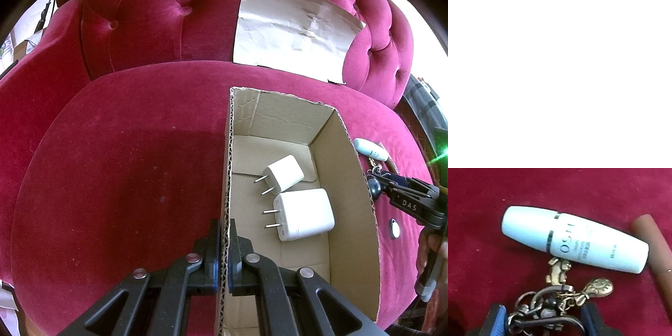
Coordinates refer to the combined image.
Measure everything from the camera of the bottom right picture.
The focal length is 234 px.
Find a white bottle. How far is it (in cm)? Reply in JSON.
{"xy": [573, 237], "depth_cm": 12.9}
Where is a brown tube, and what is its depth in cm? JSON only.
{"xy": [666, 268], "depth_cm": 12.6}
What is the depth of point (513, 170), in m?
0.190
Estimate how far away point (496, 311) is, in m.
0.104
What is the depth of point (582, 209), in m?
0.166
